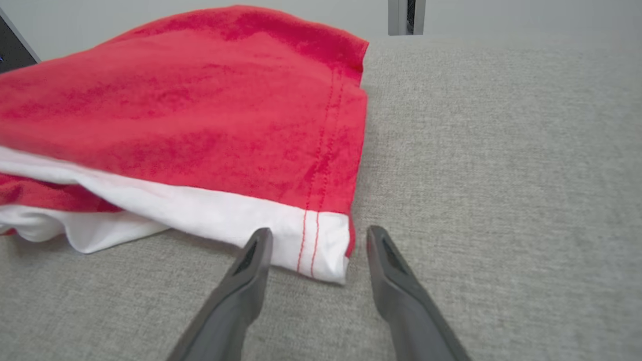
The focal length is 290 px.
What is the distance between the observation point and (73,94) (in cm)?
13.9

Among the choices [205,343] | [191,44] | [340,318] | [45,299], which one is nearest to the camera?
[205,343]

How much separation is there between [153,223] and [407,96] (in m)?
0.164

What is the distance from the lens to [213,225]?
0.358 feet

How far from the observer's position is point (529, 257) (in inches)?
3.90

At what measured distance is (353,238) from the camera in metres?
0.104

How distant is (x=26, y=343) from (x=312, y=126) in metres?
0.152

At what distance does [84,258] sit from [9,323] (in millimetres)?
41

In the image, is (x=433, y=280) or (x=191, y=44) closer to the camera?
(x=433, y=280)

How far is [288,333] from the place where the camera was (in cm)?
9.3

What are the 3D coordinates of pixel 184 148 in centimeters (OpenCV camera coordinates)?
(-5.6, -1.3, 11.7)

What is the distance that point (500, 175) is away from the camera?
0.128 metres

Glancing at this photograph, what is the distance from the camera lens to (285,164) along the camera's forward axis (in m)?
0.115

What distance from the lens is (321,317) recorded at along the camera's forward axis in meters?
0.095

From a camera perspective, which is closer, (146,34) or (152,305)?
(152,305)

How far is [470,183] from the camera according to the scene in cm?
12.7

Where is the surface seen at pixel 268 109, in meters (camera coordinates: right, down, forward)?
(-0.024, -0.031, 0.130)

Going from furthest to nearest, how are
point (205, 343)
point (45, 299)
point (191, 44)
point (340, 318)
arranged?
1. point (191, 44)
2. point (45, 299)
3. point (340, 318)
4. point (205, 343)

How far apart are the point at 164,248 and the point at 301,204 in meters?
0.070

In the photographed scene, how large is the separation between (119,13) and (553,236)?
0.905 m

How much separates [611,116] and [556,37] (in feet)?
0.443

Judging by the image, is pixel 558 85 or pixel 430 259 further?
pixel 558 85

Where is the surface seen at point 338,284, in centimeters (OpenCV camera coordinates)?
(0.6, 3.8, 10.2)
